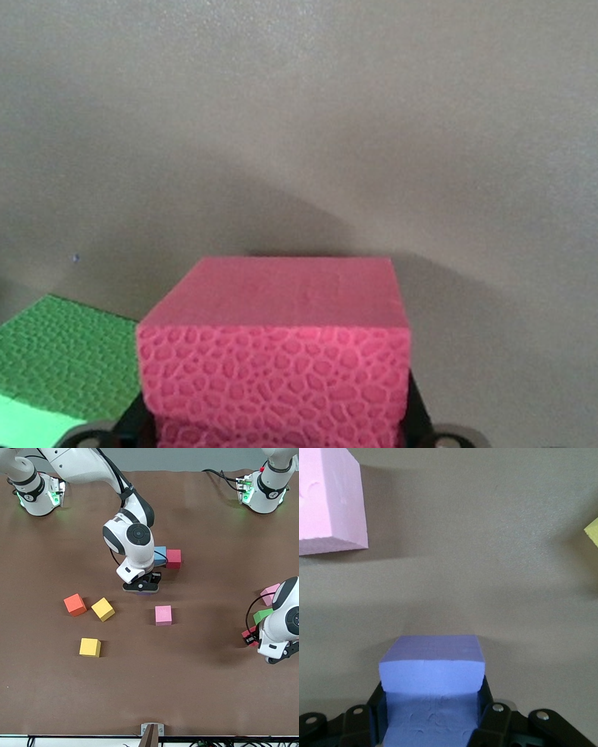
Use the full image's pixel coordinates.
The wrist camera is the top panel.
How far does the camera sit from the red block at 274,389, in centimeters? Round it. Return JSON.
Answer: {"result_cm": 13}
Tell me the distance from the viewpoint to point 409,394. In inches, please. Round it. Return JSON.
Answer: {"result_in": 6}
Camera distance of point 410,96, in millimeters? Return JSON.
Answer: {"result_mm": 187}
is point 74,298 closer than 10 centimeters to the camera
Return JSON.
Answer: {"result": false}
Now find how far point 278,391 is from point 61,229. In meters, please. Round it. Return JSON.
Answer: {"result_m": 0.13}
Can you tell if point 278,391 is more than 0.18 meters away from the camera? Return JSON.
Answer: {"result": false}
